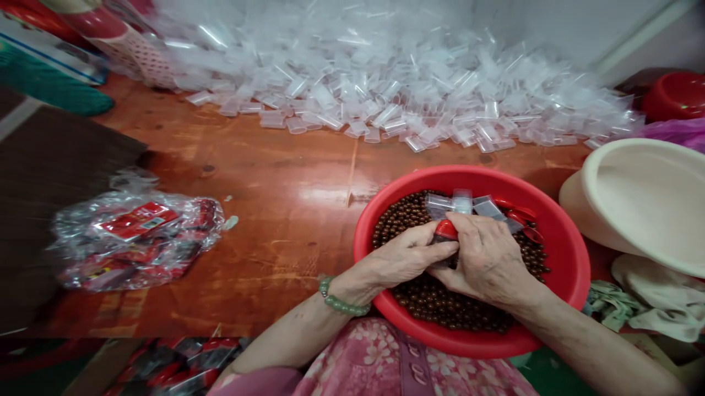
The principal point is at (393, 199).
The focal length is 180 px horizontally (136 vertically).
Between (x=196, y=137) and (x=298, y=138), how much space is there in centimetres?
22.2

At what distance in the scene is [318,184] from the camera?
388mm

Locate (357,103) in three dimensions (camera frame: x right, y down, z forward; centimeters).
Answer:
(-8.9, -31.1, 43.4)

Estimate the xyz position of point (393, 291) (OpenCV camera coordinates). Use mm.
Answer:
(0, 163, 239)

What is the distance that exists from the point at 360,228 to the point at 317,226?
0.153m

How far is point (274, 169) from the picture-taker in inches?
15.44

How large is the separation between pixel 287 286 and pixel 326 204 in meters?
0.203

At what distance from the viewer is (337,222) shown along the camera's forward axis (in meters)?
0.359

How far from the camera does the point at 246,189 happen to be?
37.2cm

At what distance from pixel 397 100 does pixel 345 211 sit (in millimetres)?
379

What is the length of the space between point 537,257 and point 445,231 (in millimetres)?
216

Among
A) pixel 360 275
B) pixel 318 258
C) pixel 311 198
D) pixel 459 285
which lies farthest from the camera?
pixel 311 198

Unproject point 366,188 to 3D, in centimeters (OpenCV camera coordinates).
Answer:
(-6.0, -3.2, 39.2)

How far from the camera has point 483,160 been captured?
44.8 centimetres

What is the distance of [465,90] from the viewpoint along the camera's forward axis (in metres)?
0.445

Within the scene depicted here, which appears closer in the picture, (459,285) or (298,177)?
(459,285)

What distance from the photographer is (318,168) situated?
0.401m

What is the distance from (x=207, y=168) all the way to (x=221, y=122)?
0.164m

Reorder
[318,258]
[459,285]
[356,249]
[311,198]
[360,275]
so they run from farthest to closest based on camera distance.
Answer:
[311,198] → [318,258] → [356,249] → [459,285] → [360,275]

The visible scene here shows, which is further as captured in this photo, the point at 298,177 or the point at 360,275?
the point at 298,177

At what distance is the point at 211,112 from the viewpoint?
0.437m

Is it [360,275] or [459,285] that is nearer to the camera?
[360,275]

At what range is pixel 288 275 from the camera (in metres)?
0.321
